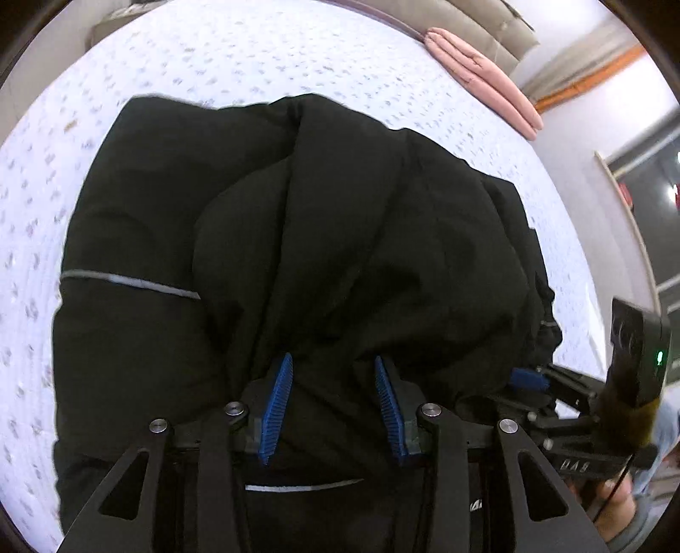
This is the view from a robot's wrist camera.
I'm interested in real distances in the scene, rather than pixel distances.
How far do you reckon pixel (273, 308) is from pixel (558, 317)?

592 millimeters

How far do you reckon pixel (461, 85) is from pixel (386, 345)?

1144 millimeters

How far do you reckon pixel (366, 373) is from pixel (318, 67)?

468 millimeters

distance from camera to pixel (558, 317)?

413 millimeters

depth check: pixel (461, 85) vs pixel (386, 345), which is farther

pixel (461, 85)

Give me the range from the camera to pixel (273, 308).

110 millimeters

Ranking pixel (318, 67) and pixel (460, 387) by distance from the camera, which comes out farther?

pixel (318, 67)

